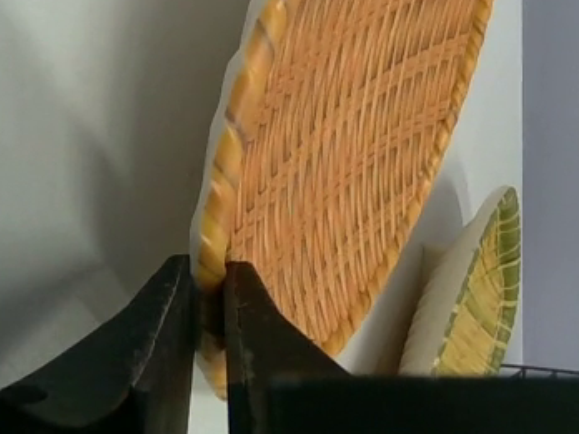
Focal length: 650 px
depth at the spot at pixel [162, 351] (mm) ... 96
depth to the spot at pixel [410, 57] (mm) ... 214
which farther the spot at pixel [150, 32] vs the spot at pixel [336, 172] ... spot at pixel [336, 172]
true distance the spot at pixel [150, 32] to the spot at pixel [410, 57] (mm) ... 103
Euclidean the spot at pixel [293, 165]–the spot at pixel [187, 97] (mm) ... 38
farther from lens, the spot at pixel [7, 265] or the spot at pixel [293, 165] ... spot at pixel [293, 165]
